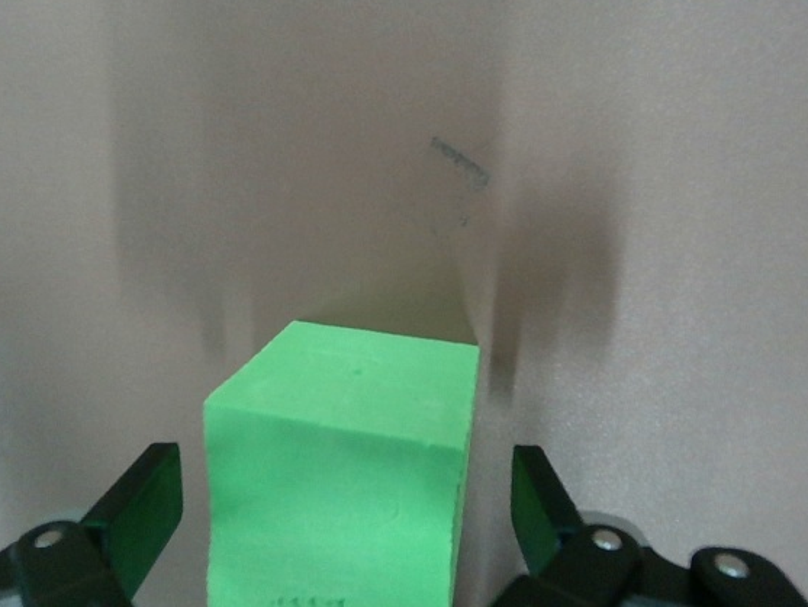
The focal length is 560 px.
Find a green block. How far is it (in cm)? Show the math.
Position in the image: (340, 432)
Edges: (208, 464), (466, 464)
Span in pixels = 466 − 208 = 258 px
True span ≈ 6.0 cm
Depth = focal length × true span / span in pixels = 560 × 6.0 / 258 = 13.0 cm
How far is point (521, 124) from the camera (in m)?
0.156
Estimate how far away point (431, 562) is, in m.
0.125
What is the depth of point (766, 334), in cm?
15.4
